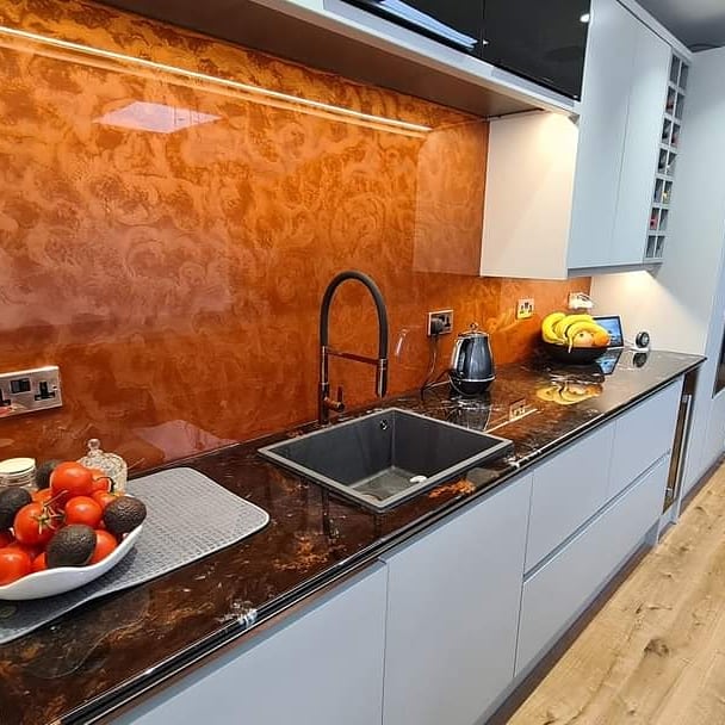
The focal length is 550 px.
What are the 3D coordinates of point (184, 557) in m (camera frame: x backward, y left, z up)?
(-0.95, 0.31, -0.34)

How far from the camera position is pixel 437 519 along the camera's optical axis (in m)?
1.15

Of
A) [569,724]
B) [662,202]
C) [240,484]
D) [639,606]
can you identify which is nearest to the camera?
[240,484]

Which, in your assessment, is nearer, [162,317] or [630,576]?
[162,317]

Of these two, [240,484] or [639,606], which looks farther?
[639,606]

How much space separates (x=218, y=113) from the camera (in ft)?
4.31

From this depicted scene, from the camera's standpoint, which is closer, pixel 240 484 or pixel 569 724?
pixel 240 484

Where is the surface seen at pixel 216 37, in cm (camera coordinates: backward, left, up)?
(-127, 34, 75)

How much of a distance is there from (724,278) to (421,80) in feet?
6.82

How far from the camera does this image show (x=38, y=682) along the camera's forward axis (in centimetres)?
68

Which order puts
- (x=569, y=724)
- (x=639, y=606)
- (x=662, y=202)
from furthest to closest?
(x=662, y=202) > (x=639, y=606) > (x=569, y=724)

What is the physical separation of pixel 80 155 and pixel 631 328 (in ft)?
9.25

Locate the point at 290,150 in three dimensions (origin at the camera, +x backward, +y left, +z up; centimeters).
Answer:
(-148, 20, 57)

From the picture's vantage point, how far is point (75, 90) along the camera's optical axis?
1090 mm

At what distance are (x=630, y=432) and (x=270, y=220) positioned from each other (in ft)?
4.94

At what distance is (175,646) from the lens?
75 centimetres

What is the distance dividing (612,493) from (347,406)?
104 cm

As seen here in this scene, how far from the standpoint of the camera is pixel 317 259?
1.61 metres

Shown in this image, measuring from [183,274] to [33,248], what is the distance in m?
0.32

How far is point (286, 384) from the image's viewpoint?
1592 mm

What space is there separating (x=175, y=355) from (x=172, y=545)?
19.7 inches

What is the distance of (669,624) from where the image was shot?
2.11m

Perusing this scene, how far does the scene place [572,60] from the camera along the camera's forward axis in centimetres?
178
